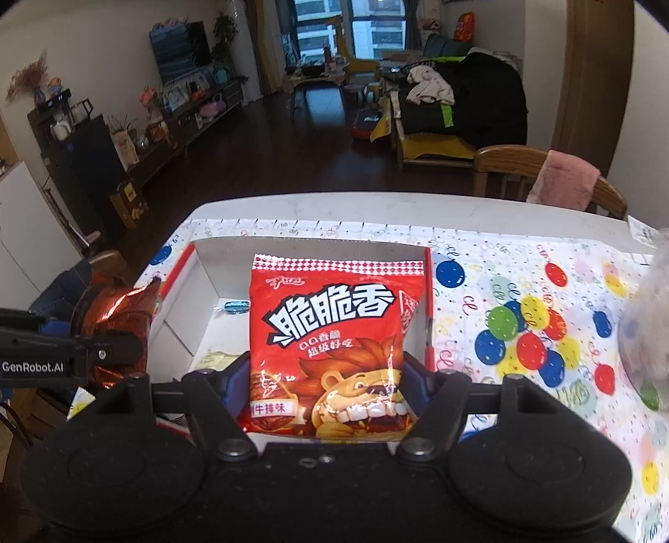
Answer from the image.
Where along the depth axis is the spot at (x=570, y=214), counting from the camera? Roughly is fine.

47 centimeters

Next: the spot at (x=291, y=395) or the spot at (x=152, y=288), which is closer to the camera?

the spot at (x=291, y=395)

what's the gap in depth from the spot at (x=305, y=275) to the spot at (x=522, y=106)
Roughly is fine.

122 centimeters

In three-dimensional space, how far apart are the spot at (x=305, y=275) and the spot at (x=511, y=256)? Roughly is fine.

39 centimeters

